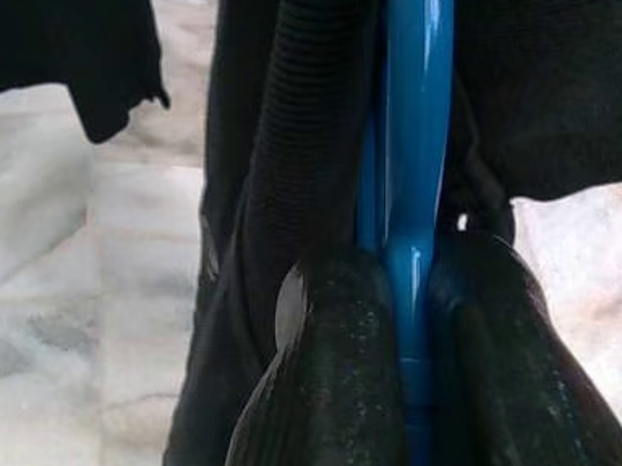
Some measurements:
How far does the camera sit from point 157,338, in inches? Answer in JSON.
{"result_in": 33.9}
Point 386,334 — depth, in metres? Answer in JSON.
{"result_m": 0.070}
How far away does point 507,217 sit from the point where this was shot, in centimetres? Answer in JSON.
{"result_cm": 13.8}
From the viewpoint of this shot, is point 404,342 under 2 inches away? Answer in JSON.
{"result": false}
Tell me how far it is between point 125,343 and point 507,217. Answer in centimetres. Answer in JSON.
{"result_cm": 78.5}
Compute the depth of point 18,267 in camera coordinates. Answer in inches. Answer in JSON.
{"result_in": 35.5}
